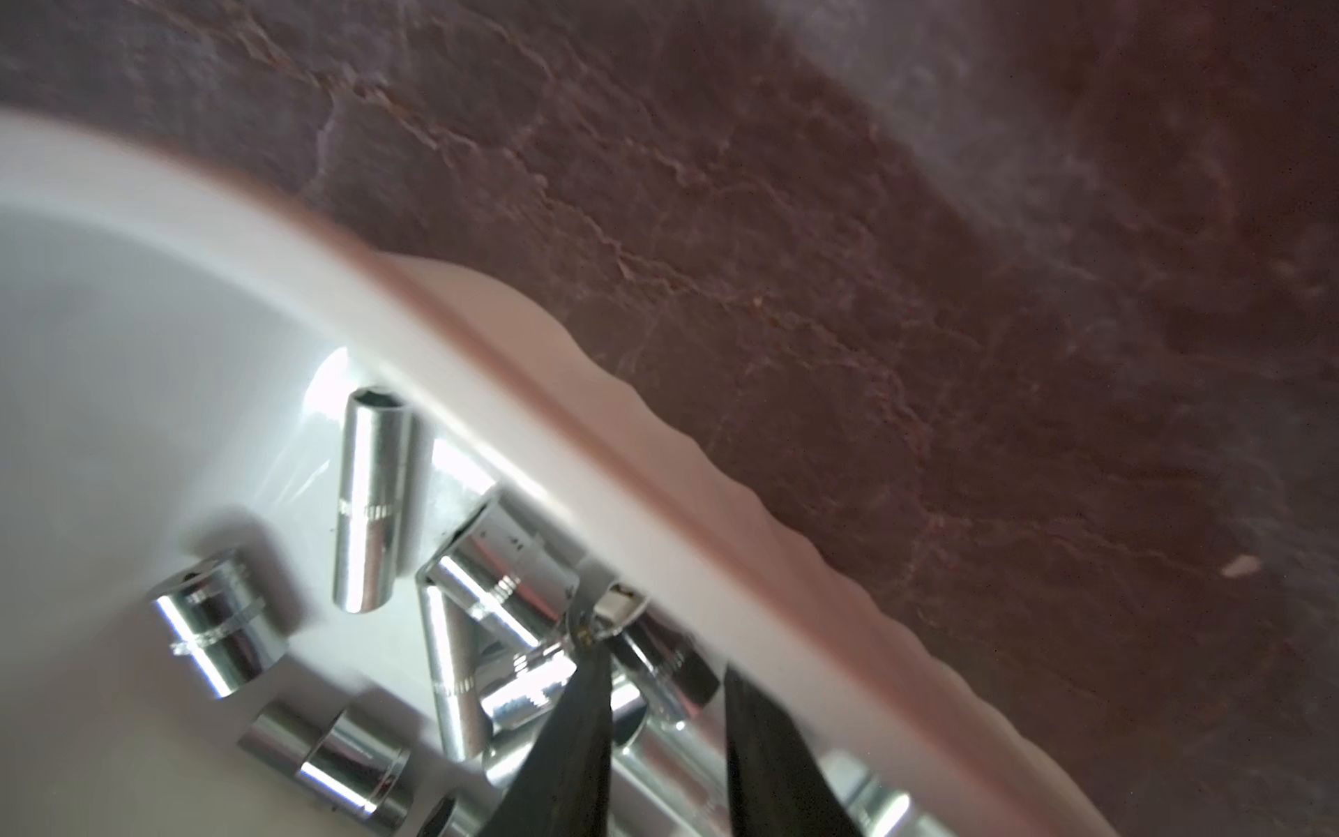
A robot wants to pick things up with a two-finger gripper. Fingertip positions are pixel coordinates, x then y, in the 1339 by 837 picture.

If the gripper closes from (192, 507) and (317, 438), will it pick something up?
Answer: No

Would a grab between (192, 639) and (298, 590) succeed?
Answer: Yes

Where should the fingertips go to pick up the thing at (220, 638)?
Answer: [[165, 530], [289, 687]]

